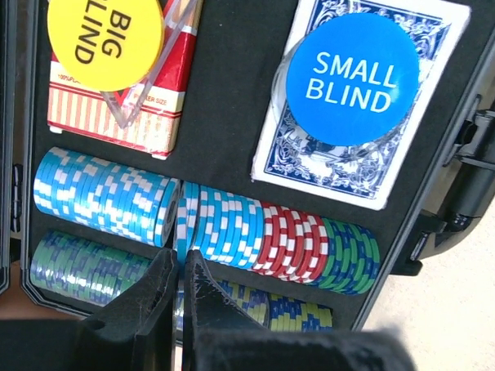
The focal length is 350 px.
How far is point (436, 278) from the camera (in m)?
0.235
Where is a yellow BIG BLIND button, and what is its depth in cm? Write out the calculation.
Pixel: (105, 32)
Edges: (51, 45), (162, 45)
Apparent span = 162 - 51 = 111 px
Actual span ~ 4.8 cm
Distance from the camera = focal length * actual span / apparent span = 350 * 4.8 / 111 = 15.1 cm
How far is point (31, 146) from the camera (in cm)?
19.0
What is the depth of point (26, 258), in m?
0.216
